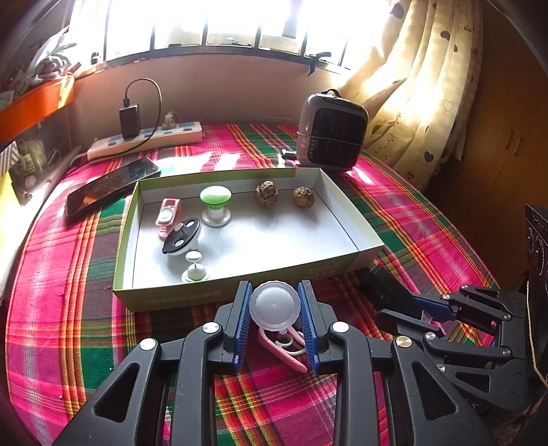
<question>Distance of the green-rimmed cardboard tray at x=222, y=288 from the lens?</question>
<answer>roughly 14.8 centimetres</answer>
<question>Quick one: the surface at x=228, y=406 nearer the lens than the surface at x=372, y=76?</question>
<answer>yes</answer>
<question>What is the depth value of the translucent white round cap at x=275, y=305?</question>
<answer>roughly 10.4 centimetres</answer>
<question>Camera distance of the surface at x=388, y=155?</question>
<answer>roughly 68.2 centimetres</answer>
